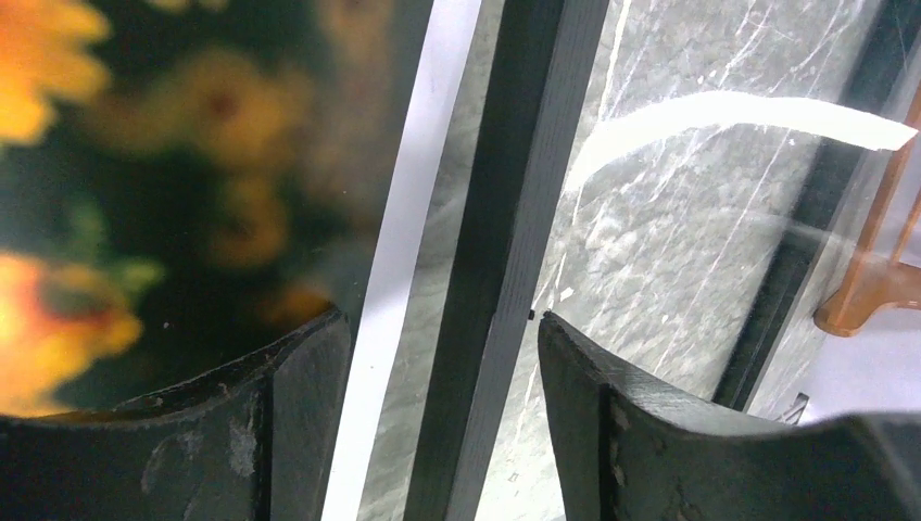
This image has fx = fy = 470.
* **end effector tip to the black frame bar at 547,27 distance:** 3.7 inches
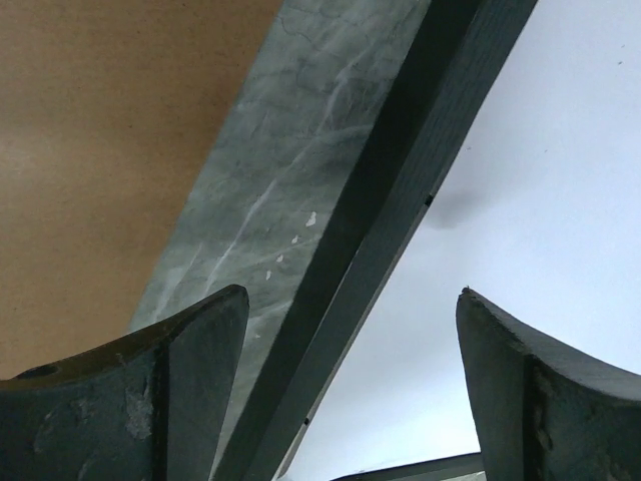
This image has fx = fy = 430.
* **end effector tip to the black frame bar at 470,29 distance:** 3.6 inches
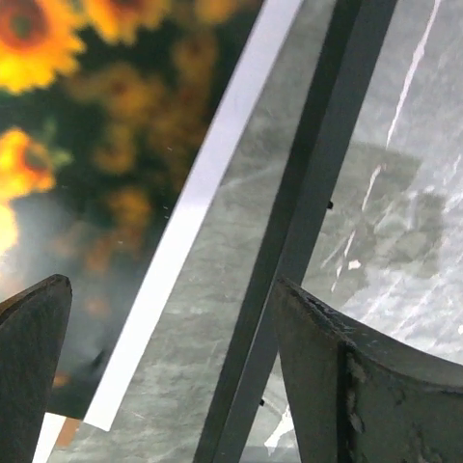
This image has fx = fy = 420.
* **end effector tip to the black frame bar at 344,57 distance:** 6.4 inches
